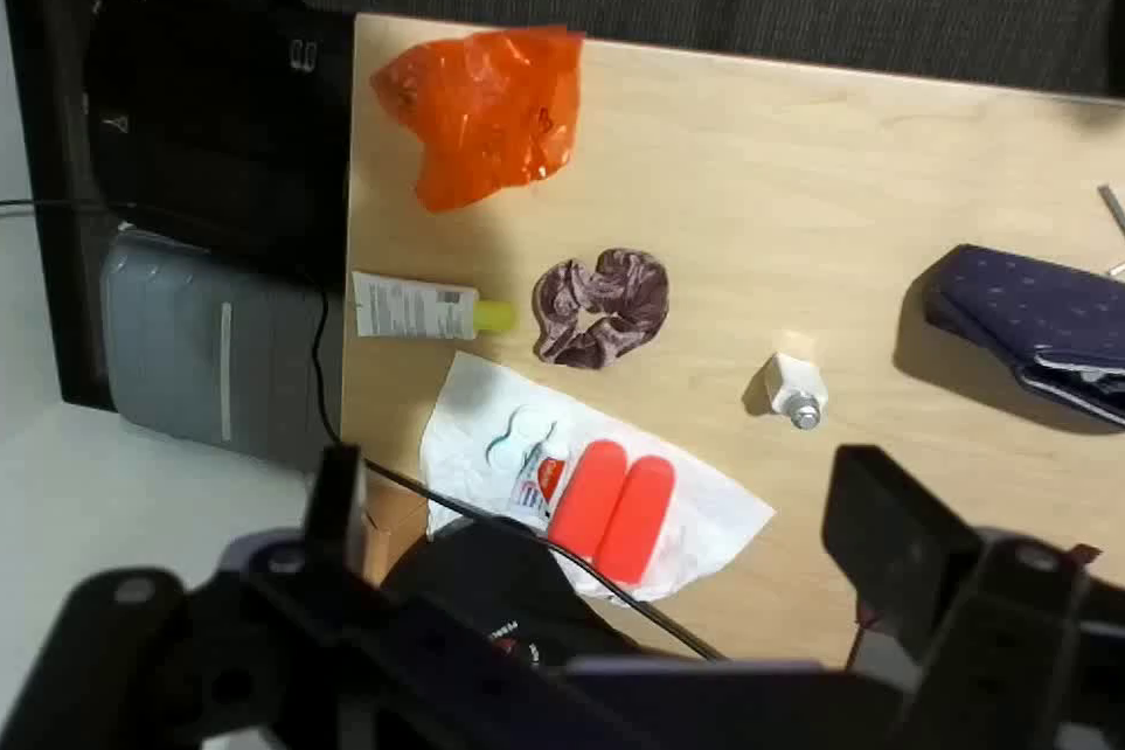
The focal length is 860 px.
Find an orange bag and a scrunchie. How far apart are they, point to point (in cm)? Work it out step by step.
Orange bag: at (495, 115), depth ~ 56.4 cm
Scrunchie: at (626, 294), depth ~ 59.7 cm
Offset in the image plane ~ 14.8 cm
Depth offset = 59.7 - 56.4 = 3.3 cm
Distance = sqrt(offset in the image plane**2 + depth offset**2) = sqrt(14.8**2 + 3.3**2) = 15.2 cm
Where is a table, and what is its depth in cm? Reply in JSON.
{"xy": [740, 174], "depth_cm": 57.2}
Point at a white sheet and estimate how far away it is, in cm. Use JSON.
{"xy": [708, 522], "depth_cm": 69.0}
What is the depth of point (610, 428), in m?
0.676
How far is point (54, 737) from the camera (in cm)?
8.4
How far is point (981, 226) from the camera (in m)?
0.556
